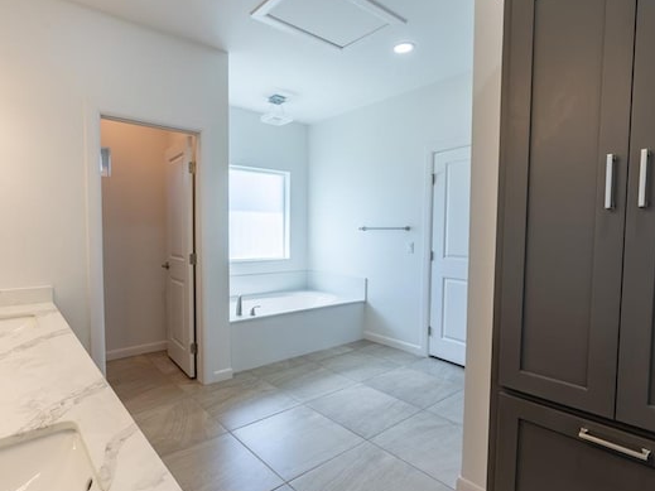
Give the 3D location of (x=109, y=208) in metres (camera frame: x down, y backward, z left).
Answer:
(-0.35, -3.53, 2.11)

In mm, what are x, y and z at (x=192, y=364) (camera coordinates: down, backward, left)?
(1002, -3112, 1145)

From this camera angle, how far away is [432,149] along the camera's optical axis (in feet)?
12.4

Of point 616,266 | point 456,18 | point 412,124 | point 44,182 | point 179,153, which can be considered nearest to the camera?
point 616,266

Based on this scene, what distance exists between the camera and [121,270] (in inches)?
142

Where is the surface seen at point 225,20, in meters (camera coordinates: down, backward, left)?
(-1.51, -2.55, 0.69)

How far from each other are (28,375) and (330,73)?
3.21 metres

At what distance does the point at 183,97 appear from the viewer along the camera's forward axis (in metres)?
2.79

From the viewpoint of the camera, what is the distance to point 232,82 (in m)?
3.63

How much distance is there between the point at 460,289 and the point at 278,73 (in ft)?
8.50

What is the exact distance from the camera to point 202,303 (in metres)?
3.01

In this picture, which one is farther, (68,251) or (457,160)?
(457,160)

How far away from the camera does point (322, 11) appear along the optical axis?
2.44 meters

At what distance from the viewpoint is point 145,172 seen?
3.74 metres

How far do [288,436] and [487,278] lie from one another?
1544 mm

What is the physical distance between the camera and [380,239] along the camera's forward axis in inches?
169

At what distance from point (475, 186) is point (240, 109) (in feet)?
11.1

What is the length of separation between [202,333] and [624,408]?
2.66 metres

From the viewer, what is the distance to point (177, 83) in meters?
2.75

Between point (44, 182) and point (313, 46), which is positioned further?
point (313, 46)

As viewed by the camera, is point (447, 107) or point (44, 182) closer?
point (44, 182)

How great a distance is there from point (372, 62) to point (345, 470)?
303 cm

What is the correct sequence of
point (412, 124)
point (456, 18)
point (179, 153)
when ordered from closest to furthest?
point (456, 18)
point (179, 153)
point (412, 124)
